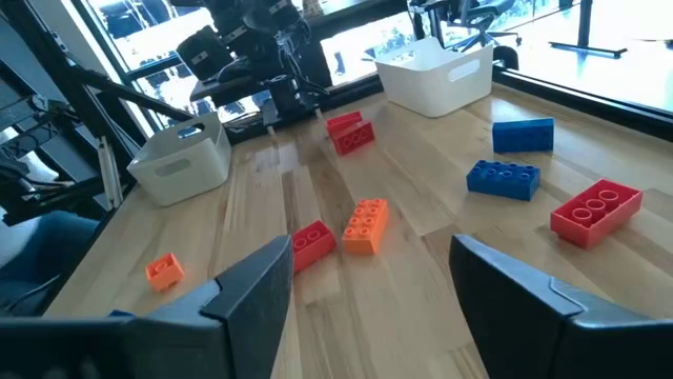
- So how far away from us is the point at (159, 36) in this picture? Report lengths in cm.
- 192.5 cm.
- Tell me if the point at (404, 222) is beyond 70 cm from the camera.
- No.
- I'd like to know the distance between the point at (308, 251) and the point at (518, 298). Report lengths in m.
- 0.282 m.
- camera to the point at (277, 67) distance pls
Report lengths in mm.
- 679 mm.
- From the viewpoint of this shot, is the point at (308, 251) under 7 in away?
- No.
